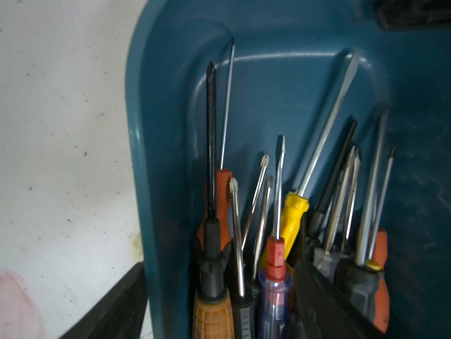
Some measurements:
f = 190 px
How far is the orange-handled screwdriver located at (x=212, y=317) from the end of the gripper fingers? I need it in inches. The distance from the fingertips to the orange-handled screwdriver located at (x=212, y=317) is 0.7 inches.
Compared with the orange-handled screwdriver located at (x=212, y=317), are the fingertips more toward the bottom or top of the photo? The fingertips are closer to the top edge than the orange-handled screwdriver located at (x=212, y=317).
